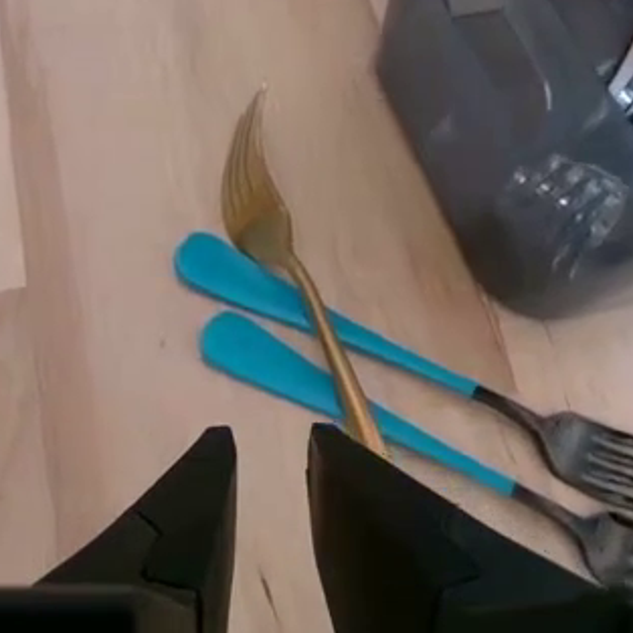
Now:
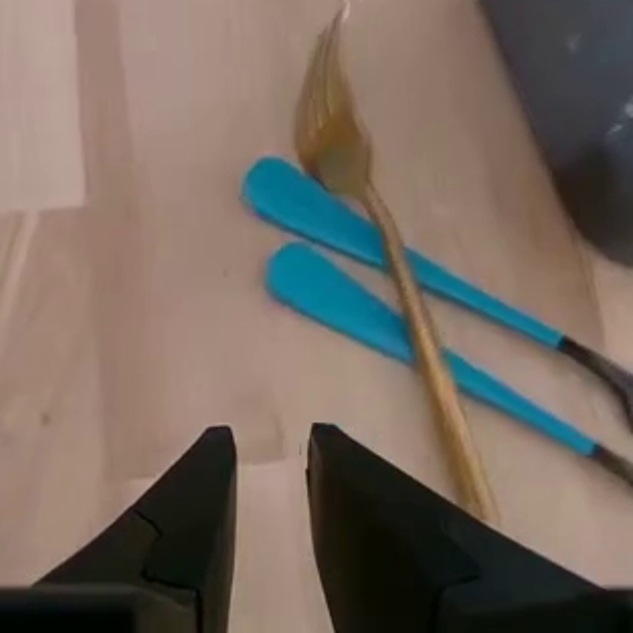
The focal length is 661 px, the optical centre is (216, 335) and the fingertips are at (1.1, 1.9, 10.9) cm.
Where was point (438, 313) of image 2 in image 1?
[363, 369]
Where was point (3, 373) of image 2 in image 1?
out of view
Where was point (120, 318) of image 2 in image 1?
[62, 394]
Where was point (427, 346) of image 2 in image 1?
[354, 401]
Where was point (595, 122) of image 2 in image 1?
[489, 189]
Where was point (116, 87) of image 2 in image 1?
[50, 174]
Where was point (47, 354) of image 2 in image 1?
out of view
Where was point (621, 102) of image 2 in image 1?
[510, 171]
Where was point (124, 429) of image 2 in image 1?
[71, 503]
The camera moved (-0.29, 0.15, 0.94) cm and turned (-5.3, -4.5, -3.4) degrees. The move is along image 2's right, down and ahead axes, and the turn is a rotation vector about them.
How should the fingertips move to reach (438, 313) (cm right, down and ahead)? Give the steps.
Same point in image 1: (363, 369)
Lens distortion: small, but there's too little parallax to triangulate reliably
Estimated depth: about 18.5 cm
Right of the camera = (x - centre x) * depth / focal length = (438 - 216) * 18.5 / 661 = 6.2 cm
Down from the camera = (y - centre y) * depth / focal length = (313 - 335) * 18.5 / 661 = -0.6 cm
Offset = (right, down, depth) - fingertips = (6.2, -0.6, 18.5) - (1.1, 1.9, 10.9) = (5.1, -2.5, 7.6) cm
Between the fingers? no
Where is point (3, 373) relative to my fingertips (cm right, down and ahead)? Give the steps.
Same point in image 1: out of view, so can't triangulate
Estimated depth: about 17.7 cm
Right of the camera = (x - centre x) * depth / focal length = (3 - 216) * 17.7 / 661 = -5.7 cm
Down from the camera = (y - centre y) * depth / focal length = (373 - 335) * 17.7 / 661 = 1.0 cm
Offset = (right, down, depth) - fingertips = (-5.7, 1.0, 17.7) - (1.1, 1.9, 10.9) = (-6.8, -0.9, 6.8) cm
Between the fingers? no
